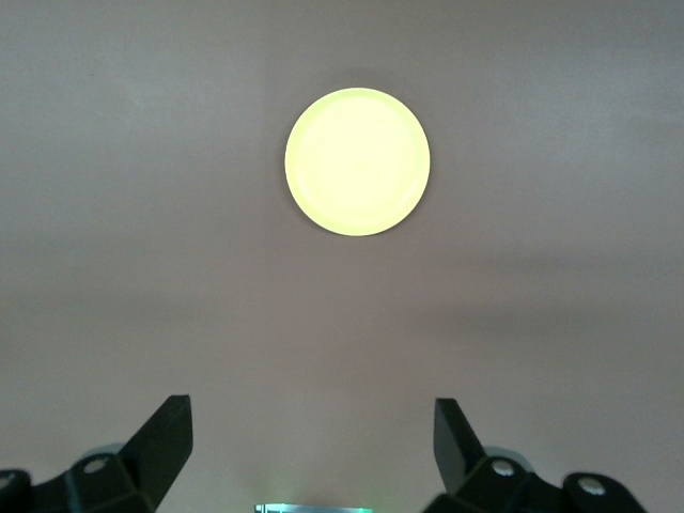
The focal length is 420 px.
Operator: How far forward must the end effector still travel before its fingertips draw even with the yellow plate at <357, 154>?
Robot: Approximately 0.392 meters.
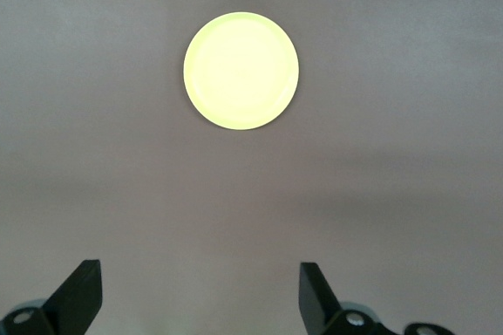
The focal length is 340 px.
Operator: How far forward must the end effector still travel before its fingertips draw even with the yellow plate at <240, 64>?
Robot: Approximately 0.405 meters.
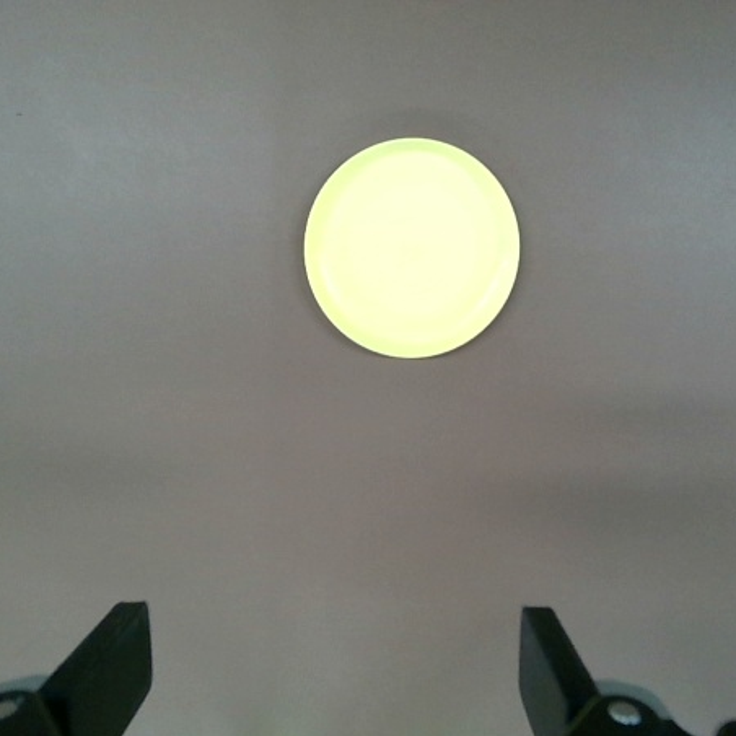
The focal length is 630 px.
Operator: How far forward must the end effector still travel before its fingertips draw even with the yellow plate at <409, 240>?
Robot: Approximately 0.405 meters.
